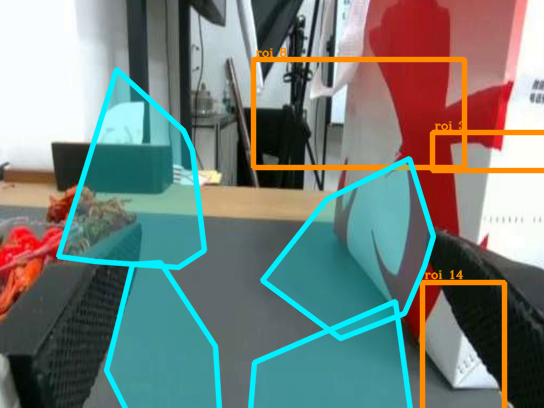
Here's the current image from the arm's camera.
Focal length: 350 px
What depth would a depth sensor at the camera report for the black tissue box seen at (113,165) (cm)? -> 71 cm
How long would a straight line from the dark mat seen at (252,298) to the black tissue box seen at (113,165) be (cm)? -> 49 cm
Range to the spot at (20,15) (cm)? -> 75 cm
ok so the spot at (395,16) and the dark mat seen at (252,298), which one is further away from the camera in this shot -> the dark mat seen at (252,298)
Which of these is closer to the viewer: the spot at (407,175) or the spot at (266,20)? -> the spot at (407,175)
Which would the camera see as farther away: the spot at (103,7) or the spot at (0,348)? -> the spot at (103,7)
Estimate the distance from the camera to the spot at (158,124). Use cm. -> 110 cm
